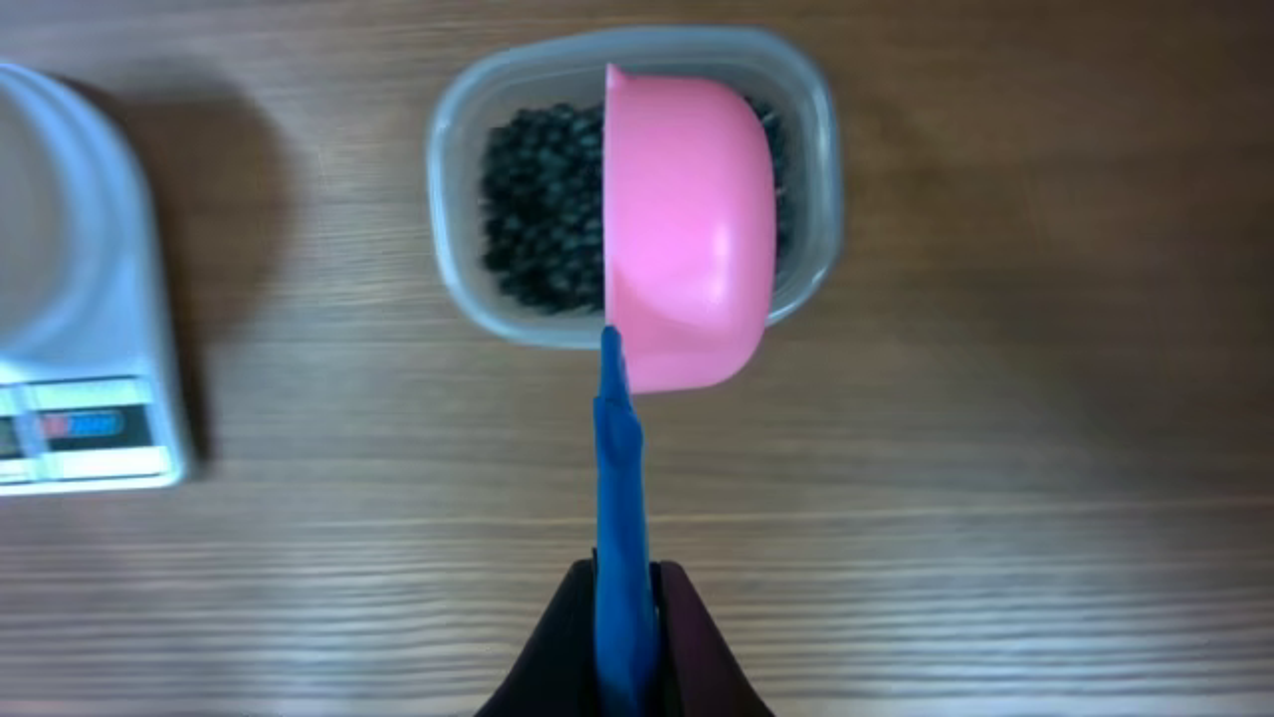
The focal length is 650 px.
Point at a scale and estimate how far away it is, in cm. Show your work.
Location: (90, 389)
Edge pixels: (95, 110), (95, 488)
Size in pixels = 488 − 110 = 378 px
True size ≈ 19.5 cm
Distance = focal length × true size ÷ size in pixels = 650 × 19.5 ÷ 378 = 33.5 cm
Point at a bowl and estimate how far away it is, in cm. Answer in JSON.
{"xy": [546, 72], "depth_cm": 25.6}
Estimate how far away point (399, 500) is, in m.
0.35
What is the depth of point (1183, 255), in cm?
31.1
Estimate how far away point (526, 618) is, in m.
0.35
